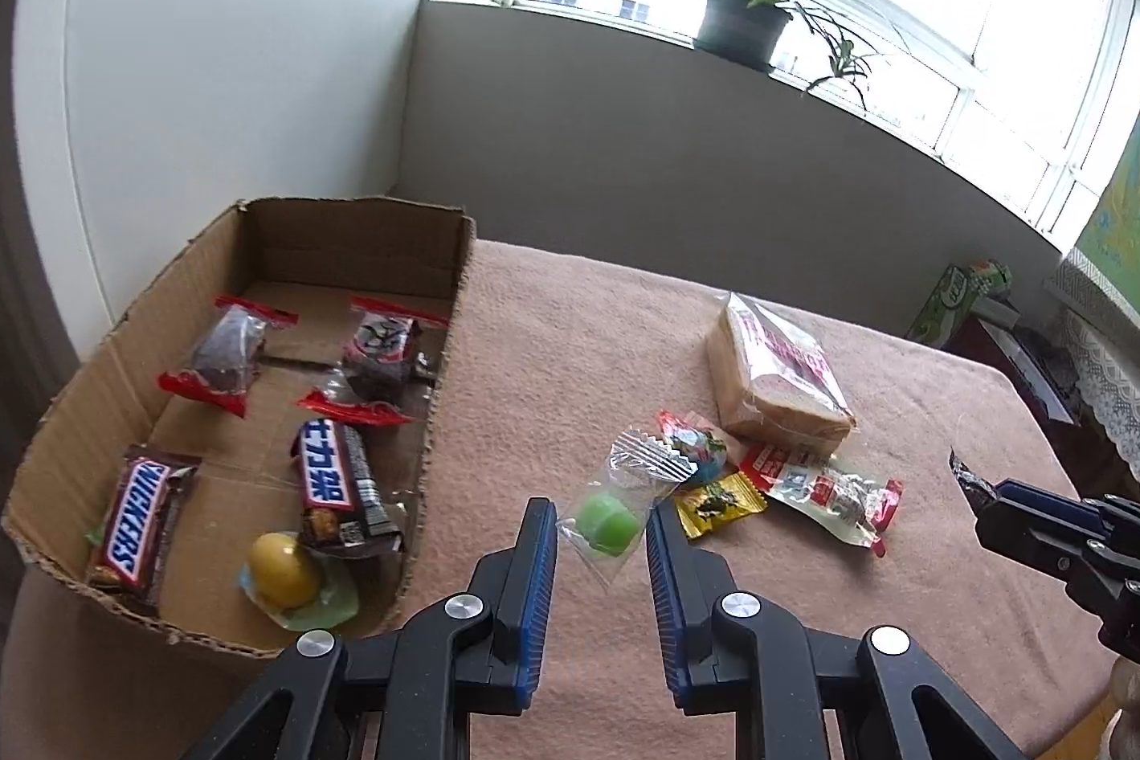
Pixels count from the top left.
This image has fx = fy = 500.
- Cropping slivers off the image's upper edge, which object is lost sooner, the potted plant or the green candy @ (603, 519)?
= the potted plant
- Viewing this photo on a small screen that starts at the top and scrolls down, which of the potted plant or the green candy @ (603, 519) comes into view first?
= the potted plant
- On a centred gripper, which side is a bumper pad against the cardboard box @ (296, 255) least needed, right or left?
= right
